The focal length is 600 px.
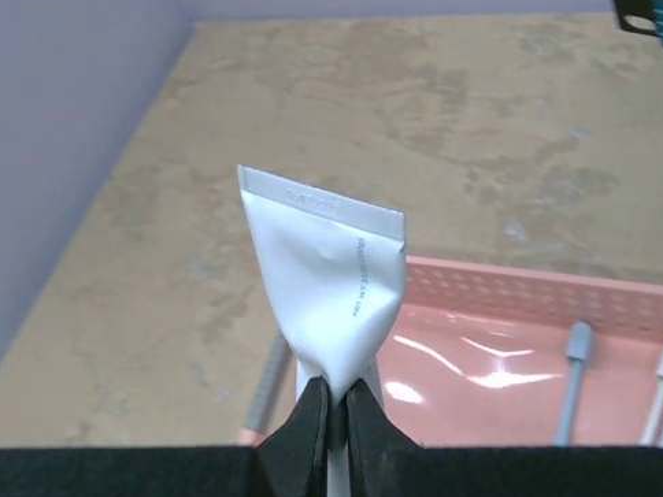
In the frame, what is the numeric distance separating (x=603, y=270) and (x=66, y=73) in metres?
0.650

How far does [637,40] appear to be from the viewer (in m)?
0.515

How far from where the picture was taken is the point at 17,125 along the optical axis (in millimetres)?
700

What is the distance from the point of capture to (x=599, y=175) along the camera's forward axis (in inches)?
18.71

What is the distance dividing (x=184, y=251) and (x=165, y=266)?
27mm

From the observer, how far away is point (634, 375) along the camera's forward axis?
0.397 metres

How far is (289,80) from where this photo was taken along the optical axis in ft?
2.305

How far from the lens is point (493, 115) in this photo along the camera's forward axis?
550 mm

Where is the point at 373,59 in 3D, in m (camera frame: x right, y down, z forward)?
(0.047, -0.210, 0.655)

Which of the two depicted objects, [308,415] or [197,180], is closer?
[308,415]

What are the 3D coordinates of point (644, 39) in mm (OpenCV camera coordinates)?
(279, -186, 513)

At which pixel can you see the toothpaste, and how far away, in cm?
[326, 278], 13.9 cm

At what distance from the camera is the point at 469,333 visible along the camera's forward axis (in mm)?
464

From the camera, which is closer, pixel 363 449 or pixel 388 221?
pixel 363 449

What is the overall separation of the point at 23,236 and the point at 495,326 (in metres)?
0.576

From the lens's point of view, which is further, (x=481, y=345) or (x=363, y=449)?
(x=481, y=345)

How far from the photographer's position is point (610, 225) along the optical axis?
0.453 metres

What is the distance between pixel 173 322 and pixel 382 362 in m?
0.240
